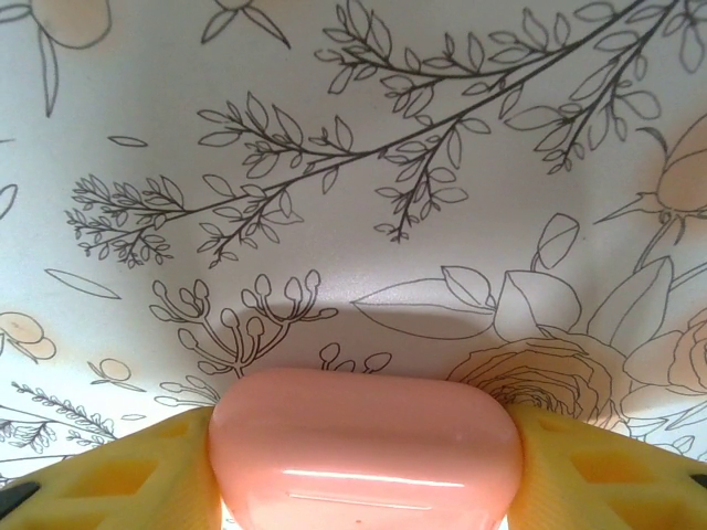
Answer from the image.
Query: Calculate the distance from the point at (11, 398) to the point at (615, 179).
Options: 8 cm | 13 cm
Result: 13 cm
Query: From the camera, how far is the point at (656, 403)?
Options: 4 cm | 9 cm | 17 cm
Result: 9 cm
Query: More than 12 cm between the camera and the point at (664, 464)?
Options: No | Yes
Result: No
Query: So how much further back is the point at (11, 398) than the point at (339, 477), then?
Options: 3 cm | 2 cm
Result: 3 cm
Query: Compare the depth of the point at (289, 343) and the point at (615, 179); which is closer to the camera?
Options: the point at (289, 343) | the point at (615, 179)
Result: the point at (615, 179)
